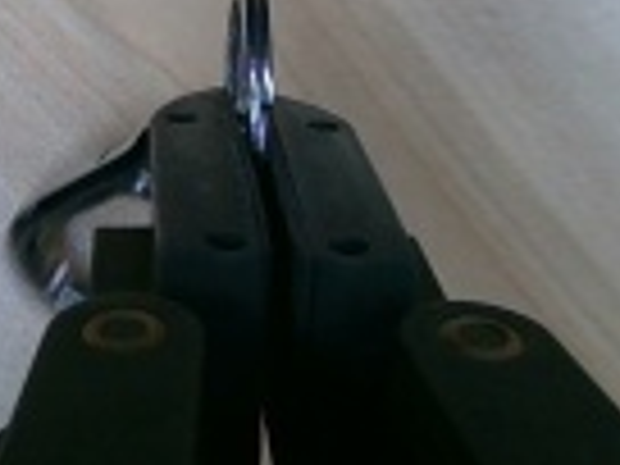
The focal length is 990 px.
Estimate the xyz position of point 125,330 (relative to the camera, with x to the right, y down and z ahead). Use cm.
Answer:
(-1.4, 0.7, 7.5)

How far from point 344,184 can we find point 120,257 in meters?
0.021

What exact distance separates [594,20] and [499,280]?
0.039 m

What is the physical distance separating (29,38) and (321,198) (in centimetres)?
6.5

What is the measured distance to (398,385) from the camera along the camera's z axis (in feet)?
0.249

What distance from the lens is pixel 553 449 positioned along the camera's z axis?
0.214 feet

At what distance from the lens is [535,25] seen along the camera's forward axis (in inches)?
5.58

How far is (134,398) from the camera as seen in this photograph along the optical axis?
0.218 feet

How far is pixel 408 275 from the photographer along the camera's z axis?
8.1 cm

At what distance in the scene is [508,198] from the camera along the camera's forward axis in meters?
0.146

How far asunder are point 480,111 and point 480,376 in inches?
3.03

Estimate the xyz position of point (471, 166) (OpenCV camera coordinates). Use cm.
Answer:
(2.2, -1.0, 14.5)

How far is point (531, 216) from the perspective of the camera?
14.7 cm

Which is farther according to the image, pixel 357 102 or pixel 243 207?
pixel 357 102

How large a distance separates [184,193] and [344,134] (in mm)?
22

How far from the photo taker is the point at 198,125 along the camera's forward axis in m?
0.107

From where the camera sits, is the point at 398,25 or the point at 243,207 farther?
the point at 398,25

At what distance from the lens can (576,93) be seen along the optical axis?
14.4 centimetres

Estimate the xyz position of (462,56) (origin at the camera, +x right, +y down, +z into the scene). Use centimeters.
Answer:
(2.1, -2.5, 14.1)

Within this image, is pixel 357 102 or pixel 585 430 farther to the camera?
pixel 357 102
